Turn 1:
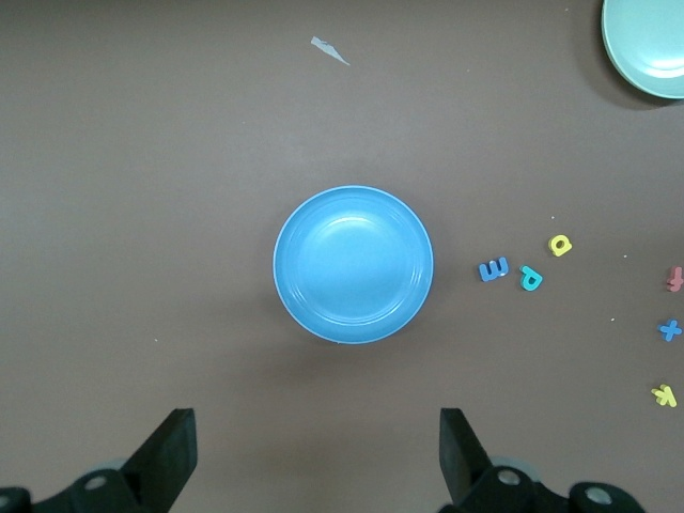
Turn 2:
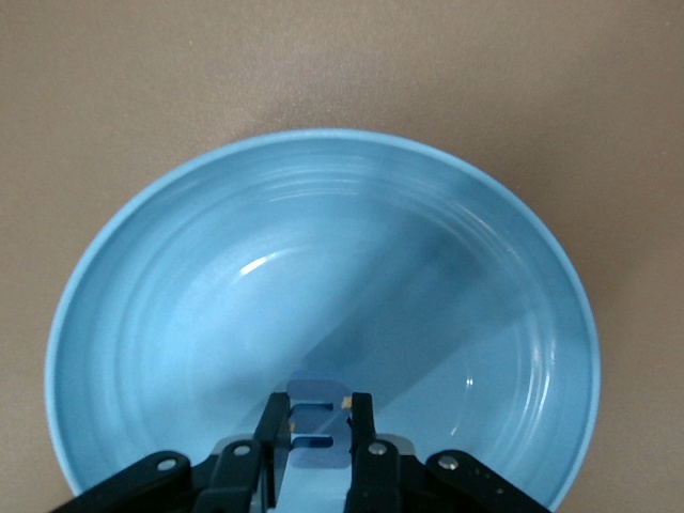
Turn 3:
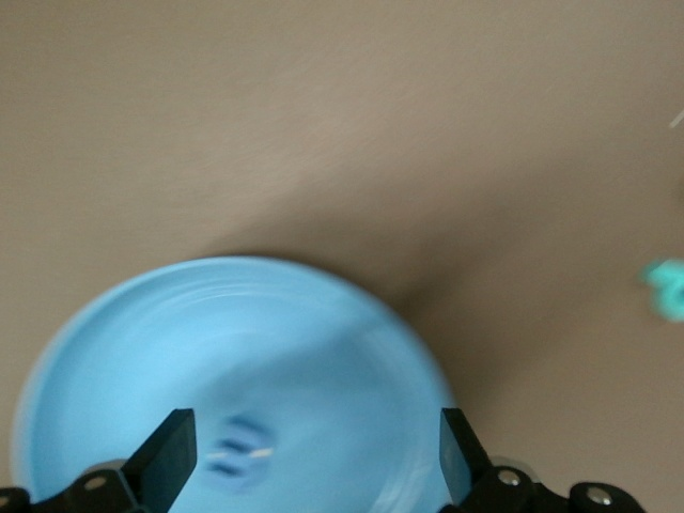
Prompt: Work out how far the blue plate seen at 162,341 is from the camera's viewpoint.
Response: It's about 19.9 centimeters away.

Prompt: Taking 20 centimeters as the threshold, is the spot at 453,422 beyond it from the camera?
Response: No

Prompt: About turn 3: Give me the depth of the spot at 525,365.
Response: I'd say 21.7 centimeters.

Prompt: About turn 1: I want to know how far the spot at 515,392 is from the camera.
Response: 56.4 centimeters from the camera.

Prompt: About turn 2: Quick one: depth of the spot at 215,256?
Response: Close to 15.4 centimeters.

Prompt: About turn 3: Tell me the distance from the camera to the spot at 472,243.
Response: 20.6 centimeters.

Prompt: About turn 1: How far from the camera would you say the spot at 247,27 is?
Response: That's 49.7 centimeters.

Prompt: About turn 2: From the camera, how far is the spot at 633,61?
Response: Around 15.5 centimeters.

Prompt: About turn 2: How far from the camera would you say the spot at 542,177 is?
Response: It's about 16.2 centimeters away.

